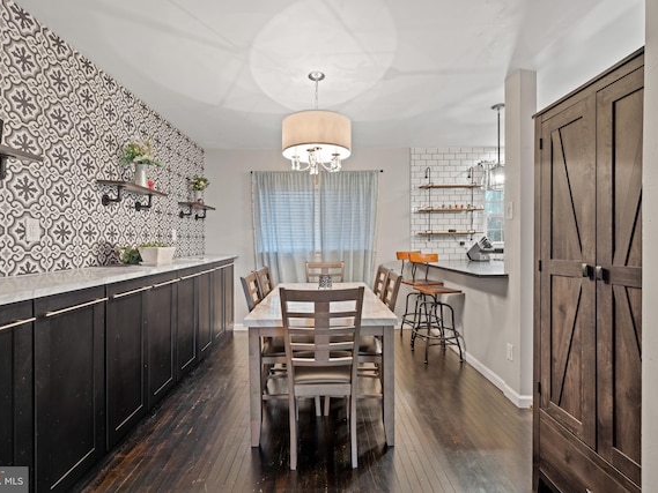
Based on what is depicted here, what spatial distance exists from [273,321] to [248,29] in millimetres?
1772

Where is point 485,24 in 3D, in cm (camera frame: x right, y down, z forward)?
(94, -134, 220)

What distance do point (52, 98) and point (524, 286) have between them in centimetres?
345

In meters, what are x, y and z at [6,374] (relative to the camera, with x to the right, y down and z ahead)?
(-1.19, 0.47, 1.29)

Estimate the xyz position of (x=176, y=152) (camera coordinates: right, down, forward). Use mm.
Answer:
(-1761, -1079, 4096)

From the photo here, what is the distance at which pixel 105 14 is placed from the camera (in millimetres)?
2020

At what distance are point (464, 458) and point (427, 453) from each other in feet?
0.65

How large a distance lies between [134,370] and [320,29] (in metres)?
2.40

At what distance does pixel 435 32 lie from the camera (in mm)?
2266

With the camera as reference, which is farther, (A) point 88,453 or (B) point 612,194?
(A) point 88,453

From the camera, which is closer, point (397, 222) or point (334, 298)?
point (334, 298)

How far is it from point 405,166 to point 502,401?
322 cm

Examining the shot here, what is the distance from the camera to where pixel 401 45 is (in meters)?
2.39

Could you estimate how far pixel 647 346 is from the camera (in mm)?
1163

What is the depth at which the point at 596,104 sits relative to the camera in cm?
144

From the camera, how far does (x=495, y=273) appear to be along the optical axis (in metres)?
3.07

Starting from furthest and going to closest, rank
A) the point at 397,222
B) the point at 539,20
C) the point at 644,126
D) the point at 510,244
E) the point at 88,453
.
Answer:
the point at 397,222, the point at 510,244, the point at 539,20, the point at 88,453, the point at 644,126

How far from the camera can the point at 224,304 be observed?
166 inches

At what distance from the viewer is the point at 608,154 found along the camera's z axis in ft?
4.54

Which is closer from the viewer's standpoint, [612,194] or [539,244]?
[612,194]

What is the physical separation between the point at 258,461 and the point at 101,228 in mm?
1988

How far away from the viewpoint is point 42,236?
2.05 meters

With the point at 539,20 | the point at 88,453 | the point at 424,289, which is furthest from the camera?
the point at 424,289
